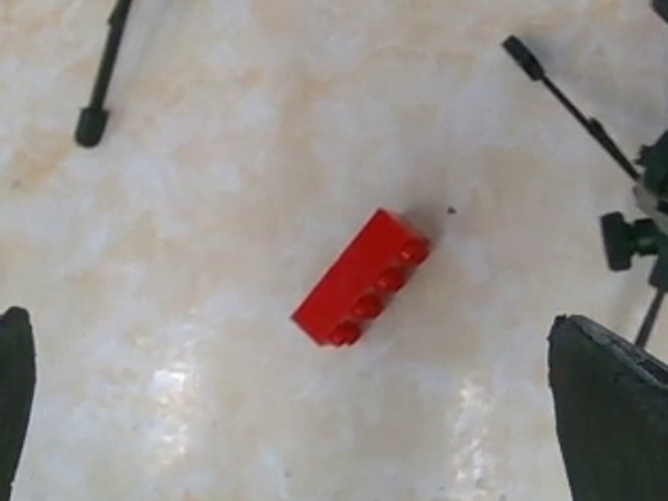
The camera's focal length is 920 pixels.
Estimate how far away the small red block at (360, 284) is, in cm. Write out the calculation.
Real size ~ 6.6 cm
Opposite edges: (315, 341), (409, 224)
Size in pixels = sqrt((409 - 315)**2 + (341 - 224)**2) = 150 px
Depth = focal length * real size / size in pixels = 920 * 6.6 / 150 = 40.5 cm
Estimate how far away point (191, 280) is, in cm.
46.3
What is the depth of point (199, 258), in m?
0.463
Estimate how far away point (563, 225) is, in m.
0.397
